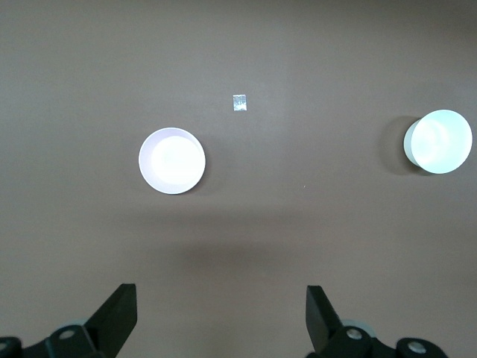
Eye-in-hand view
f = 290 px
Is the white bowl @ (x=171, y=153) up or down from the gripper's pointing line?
up
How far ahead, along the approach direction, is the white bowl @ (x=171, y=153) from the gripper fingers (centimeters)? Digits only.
40.7
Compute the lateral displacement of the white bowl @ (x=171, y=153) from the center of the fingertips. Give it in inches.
left 4.9
